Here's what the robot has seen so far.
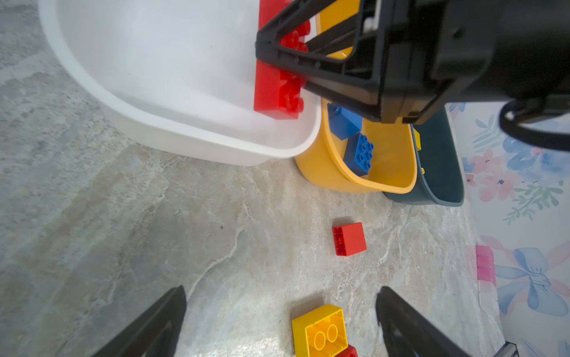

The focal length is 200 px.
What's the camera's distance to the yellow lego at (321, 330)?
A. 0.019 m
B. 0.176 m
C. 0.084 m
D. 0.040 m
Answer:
B
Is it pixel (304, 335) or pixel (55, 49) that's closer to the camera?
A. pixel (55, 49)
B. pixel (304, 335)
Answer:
A
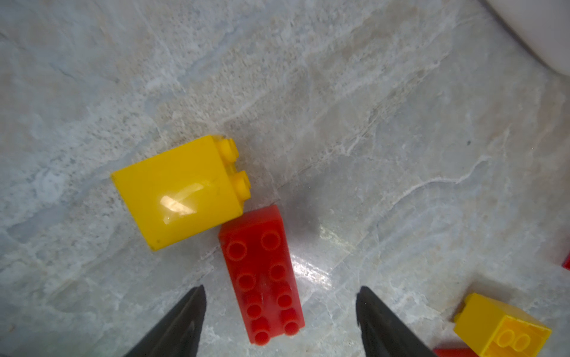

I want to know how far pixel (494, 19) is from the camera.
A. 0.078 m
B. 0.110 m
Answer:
B
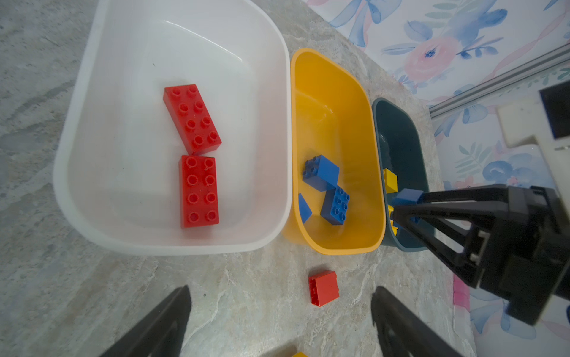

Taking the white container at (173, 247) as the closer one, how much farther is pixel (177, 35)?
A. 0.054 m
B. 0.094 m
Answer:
B
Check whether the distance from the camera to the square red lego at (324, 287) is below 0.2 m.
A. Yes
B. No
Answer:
B
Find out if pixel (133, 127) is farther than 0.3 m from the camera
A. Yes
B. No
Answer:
B
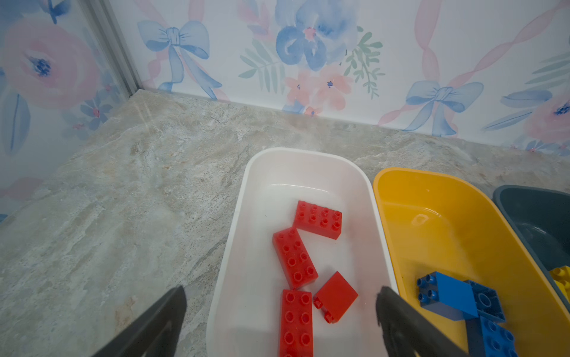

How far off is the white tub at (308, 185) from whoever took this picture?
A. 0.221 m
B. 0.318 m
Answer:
B
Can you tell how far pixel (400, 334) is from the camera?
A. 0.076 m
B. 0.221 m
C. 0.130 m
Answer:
A
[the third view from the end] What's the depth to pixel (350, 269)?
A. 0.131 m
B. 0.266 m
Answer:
A
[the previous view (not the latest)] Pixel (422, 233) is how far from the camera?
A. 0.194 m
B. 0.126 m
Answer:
A
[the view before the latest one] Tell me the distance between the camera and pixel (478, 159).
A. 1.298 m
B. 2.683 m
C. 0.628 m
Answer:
C
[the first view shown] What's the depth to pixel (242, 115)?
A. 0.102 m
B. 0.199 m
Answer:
B
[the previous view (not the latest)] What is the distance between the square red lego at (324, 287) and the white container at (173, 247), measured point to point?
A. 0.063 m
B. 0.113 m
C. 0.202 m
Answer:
C
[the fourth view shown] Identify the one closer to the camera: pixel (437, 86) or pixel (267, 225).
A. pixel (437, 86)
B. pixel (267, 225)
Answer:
B
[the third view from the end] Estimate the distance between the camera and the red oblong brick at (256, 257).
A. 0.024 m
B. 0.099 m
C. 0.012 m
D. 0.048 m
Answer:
B
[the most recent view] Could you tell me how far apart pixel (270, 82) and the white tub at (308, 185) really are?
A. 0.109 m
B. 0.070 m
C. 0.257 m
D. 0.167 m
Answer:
C
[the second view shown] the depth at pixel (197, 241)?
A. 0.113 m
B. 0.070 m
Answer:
A
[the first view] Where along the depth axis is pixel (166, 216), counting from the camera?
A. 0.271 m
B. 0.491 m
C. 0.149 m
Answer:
C
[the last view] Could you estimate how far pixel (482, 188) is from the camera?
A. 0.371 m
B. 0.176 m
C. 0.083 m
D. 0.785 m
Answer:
A
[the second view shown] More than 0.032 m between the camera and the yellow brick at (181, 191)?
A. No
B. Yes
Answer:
B
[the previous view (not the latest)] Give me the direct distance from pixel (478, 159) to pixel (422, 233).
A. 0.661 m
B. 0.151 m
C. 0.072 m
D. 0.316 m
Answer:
A
